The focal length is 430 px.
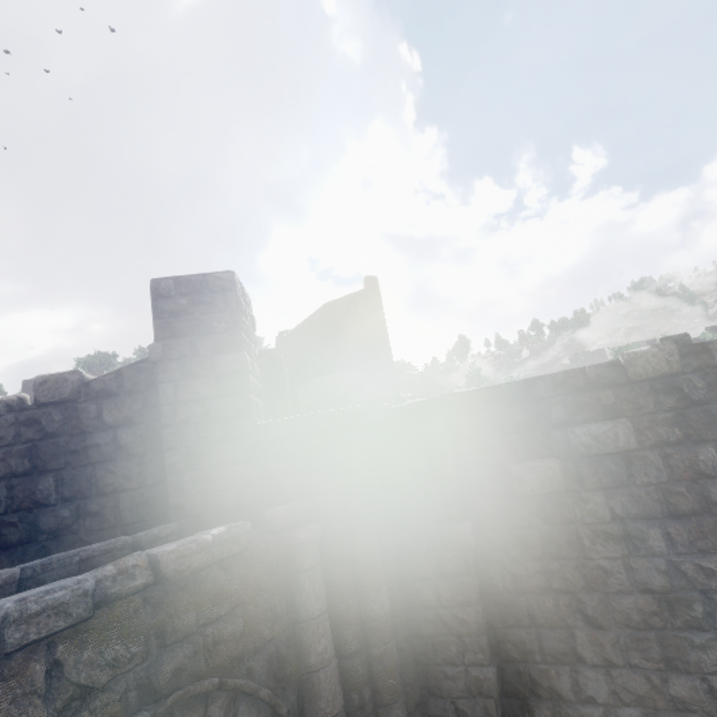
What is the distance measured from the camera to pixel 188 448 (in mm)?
6479

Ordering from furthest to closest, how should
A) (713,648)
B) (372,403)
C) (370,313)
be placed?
(370,313), (372,403), (713,648)

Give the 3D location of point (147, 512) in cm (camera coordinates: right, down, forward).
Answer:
(-306, 225, 656)

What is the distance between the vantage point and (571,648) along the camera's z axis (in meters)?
5.47

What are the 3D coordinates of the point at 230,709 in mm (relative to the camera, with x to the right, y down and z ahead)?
(-1127, 3117, 4000)

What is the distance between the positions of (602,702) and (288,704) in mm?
3798

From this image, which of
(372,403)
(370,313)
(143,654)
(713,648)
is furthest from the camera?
(370,313)

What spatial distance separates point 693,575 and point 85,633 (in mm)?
6076

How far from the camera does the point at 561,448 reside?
5.77m

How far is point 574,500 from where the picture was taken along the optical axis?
5625mm

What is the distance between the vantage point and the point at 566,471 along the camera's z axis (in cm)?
571

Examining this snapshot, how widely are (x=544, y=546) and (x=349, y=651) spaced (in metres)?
2.86

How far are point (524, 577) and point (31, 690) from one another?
5.29 meters

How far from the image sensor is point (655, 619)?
5.06 meters

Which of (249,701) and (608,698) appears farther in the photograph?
(608,698)

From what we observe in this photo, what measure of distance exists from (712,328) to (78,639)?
167 ft

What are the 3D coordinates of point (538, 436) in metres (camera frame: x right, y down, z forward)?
(2.51, 1.10, 5.93)

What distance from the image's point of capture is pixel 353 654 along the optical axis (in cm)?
552

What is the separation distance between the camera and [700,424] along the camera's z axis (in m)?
5.03

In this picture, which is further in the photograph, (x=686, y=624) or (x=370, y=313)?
(x=370, y=313)

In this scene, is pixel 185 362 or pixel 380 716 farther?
pixel 185 362

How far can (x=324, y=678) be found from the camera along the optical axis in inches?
194

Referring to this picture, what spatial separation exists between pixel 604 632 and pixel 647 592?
746 millimetres
